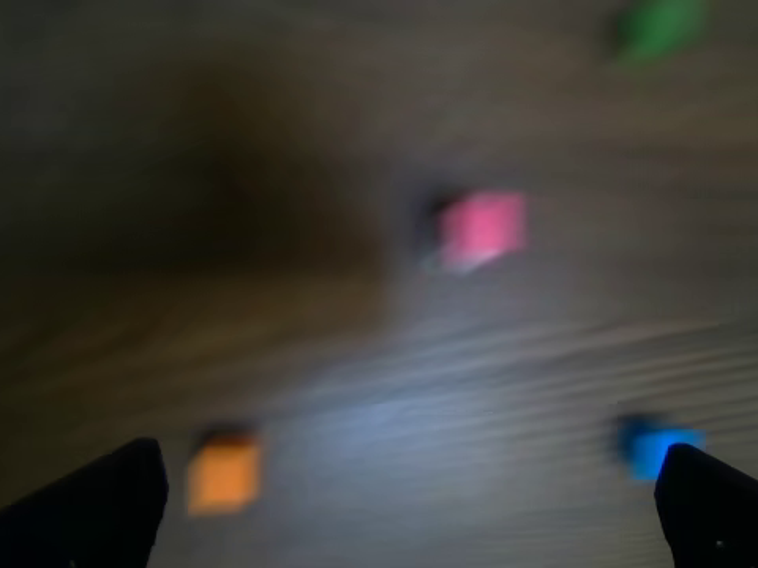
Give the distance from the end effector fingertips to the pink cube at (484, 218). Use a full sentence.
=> From the end effector fingertips to the pink cube at (484, 218) it is 17.3 centimetres.
